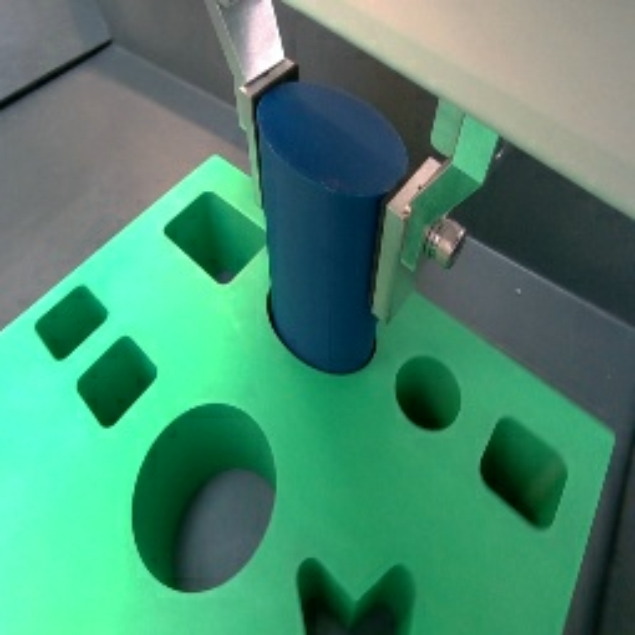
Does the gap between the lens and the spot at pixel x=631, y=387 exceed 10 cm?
yes

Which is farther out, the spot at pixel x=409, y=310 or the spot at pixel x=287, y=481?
the spot at pixel x=409, y=310

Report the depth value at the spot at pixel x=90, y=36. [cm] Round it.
approx. 42 cm

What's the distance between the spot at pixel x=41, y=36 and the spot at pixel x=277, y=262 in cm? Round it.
approx. 43 cm

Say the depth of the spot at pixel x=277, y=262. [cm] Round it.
approx. 14 cm

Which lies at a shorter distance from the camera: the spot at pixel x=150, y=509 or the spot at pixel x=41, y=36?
the spot at pixel x=150, y=509

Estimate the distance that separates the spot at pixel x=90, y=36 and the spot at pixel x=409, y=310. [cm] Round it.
approx. 44 cm

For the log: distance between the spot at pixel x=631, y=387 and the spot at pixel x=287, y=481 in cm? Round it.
approx. 20 cm

